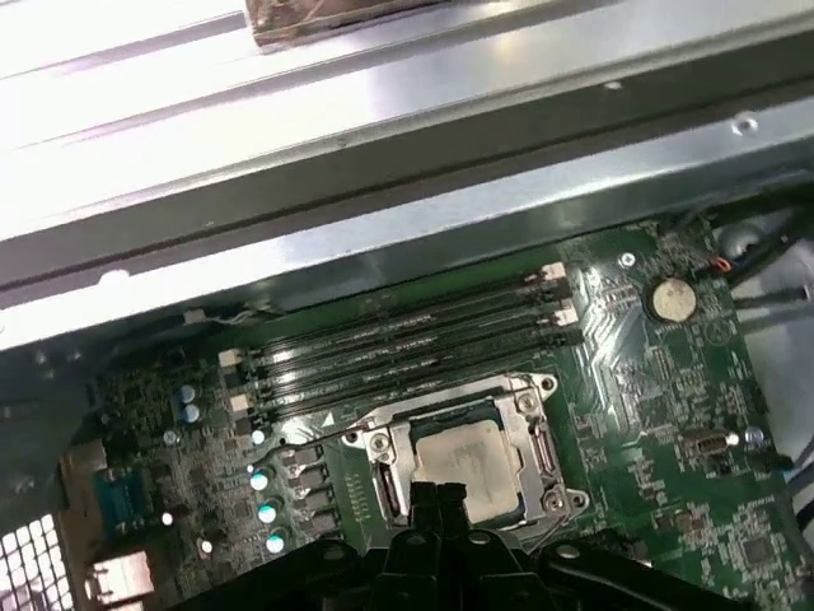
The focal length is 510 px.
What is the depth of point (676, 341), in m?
0.236
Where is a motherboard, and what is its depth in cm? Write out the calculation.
Location: (569, 378)
Opposite edges: (99, 414), (765, 414)
Apparent size = 765 − 99 = 666 px
Physical size ≈ 30.9 cm
Distance = focal length × physical size / apparent size = 510 × 30.9 / 666 = 23.7 cm
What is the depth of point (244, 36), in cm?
27.0
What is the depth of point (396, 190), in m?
0.089
